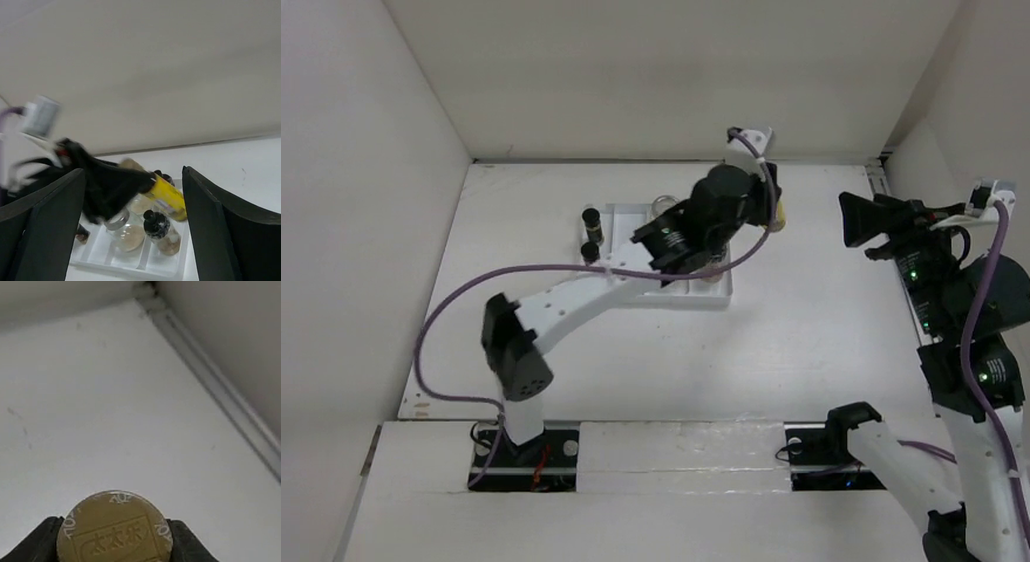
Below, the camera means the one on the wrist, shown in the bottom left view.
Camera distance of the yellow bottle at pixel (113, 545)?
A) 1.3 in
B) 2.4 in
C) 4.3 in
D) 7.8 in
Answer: C)
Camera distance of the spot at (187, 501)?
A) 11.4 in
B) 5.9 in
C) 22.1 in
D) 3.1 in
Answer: C)
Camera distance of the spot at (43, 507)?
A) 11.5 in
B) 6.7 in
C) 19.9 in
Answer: C)
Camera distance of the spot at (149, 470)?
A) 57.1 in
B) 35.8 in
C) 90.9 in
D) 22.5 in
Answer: D)
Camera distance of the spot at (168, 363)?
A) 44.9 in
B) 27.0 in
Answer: B)
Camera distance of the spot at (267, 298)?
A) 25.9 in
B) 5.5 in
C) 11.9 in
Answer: A)
